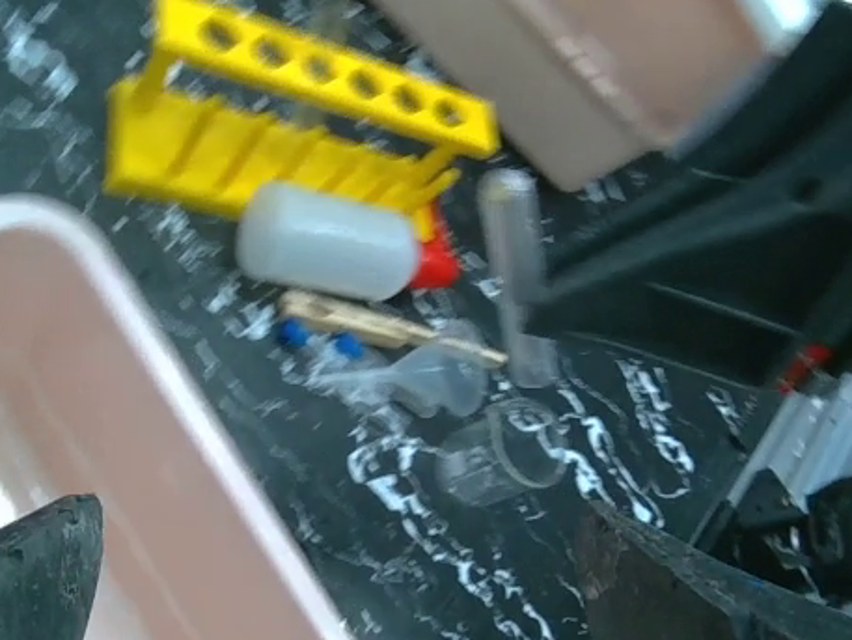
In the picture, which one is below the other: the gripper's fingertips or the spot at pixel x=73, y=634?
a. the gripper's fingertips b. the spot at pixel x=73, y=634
b. the spot at pixel x=73, y=634
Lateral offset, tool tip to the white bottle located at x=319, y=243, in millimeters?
14 millimeters to the left
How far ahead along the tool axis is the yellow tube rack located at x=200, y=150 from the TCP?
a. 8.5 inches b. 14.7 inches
b. 14.7 inches
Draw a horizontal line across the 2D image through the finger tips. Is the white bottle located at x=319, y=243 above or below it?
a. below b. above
b. above
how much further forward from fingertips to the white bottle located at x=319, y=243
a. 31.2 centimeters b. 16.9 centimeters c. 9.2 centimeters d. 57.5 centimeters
a. 31.2 centimeters
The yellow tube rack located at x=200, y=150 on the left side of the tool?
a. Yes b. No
a. Yes
